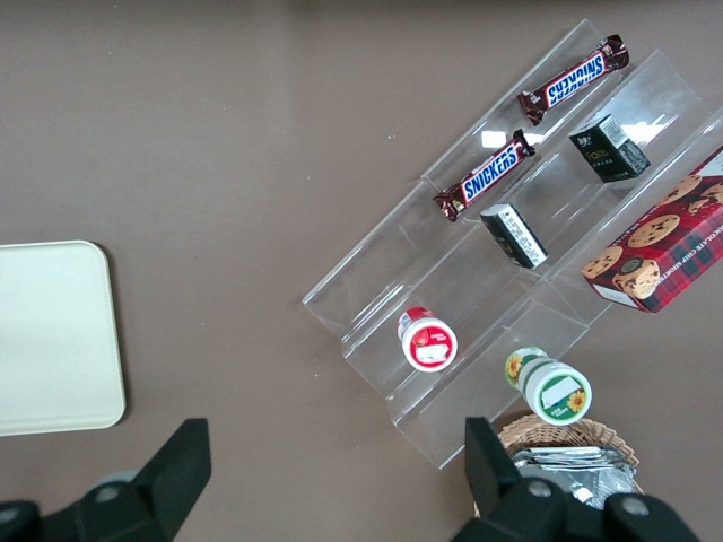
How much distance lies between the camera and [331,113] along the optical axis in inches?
22.69

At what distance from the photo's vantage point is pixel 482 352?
0.508 m

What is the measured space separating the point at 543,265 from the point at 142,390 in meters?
0.539

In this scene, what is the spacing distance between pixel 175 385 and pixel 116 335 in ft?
0.332

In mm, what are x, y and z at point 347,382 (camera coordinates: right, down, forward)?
(-29, 158, 619)

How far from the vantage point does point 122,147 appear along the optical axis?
1.874ft

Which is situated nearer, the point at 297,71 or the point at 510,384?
the point at 510,384

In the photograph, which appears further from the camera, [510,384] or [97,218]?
[97,218]

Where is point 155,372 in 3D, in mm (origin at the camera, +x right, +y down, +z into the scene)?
(-288, 141, 609)

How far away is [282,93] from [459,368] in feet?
1.329

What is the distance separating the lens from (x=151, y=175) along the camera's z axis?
1.891 feet

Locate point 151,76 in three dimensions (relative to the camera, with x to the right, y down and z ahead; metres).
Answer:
(-0.270, -0.239, 0.563)

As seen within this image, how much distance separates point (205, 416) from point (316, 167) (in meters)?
0.387

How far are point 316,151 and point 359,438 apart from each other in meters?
0.398

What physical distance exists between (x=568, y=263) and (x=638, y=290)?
0.099 meters

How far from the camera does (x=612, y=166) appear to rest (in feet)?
1.576

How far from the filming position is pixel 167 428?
64.8 centimetres

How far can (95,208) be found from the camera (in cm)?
57.8

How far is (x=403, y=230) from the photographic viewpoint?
595 mm

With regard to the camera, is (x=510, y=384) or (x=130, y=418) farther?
(x=130, y=418)

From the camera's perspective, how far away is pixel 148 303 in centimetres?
59.6
